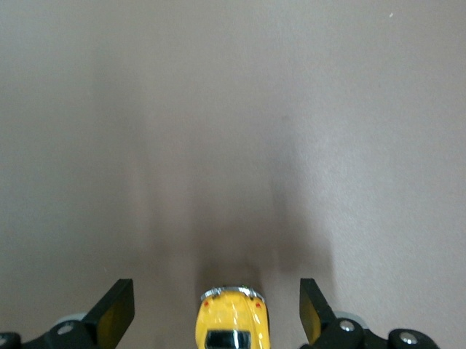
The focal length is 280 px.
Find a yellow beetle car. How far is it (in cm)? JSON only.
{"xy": [231, 321], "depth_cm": 15.5}
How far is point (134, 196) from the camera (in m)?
0.20
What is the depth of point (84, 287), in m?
0.20
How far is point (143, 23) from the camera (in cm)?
21.3
